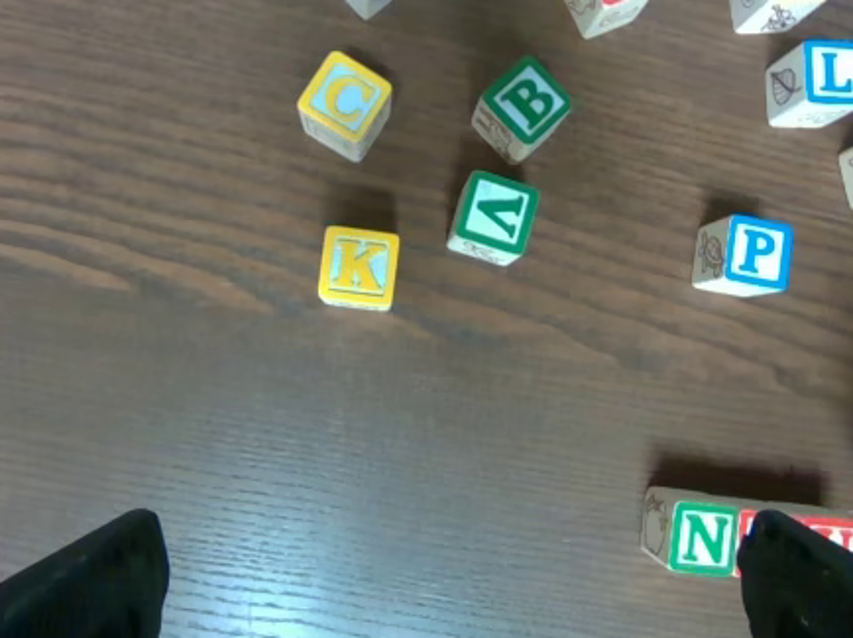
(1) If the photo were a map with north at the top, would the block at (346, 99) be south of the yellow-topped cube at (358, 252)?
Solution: No
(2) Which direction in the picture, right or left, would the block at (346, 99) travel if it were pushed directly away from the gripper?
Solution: Left
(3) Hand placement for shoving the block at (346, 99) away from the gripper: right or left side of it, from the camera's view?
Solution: Right
